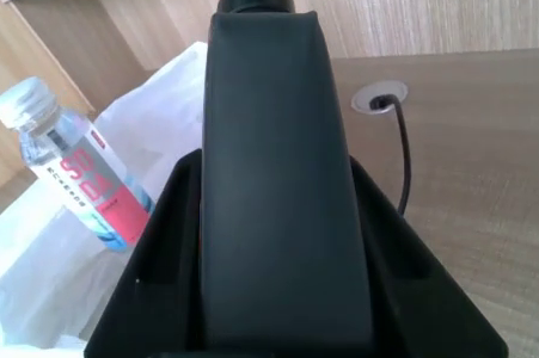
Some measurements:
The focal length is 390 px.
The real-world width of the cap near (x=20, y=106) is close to 3.9 cm.
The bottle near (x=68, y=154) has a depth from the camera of 28.4 cm.
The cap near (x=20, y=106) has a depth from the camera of 26.8 cm.
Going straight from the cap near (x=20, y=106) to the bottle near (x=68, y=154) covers 4.5 cm.
